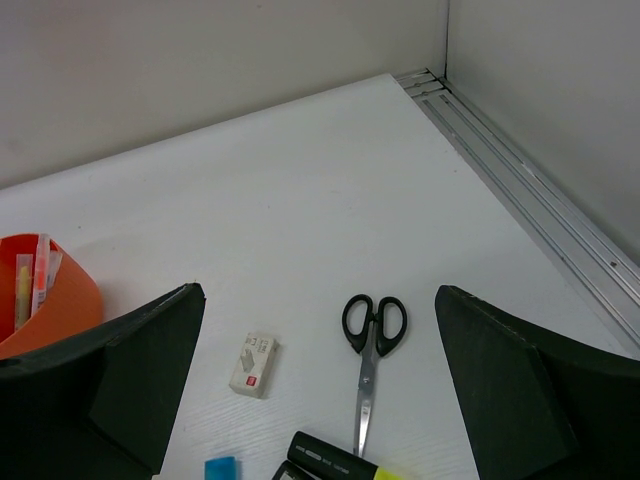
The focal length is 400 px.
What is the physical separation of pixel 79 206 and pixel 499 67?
2.140 ft

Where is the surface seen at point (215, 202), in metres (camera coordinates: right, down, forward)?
(-0.140, -0.050, 0.544)

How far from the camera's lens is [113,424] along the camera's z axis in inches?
3.44

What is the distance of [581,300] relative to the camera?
1.242 ft

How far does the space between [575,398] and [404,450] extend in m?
0.295

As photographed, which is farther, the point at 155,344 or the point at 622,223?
the point at 622,223

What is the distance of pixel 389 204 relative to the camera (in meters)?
0.494

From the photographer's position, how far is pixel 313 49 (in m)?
0.627

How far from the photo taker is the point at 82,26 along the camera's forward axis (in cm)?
51.4

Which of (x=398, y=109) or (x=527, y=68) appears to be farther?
(x=398, y=109)

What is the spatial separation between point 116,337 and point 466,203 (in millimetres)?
451

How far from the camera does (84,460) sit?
0.252ft

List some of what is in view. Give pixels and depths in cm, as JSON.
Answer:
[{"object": "yellow pen", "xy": [22, 291], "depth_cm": 36.8}, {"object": "orange pen", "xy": [42, 275], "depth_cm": 36.2}, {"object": "black-handled scissors", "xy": [372, 340], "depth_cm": 38.2}]

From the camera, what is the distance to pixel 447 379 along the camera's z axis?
35.2 cm

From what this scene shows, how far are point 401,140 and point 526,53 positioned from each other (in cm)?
19.1

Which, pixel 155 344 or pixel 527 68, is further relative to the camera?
pixel 527 68

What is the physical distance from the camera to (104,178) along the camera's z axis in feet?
2.024

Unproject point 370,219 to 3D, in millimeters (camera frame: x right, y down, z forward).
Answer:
(66, -23, 484)
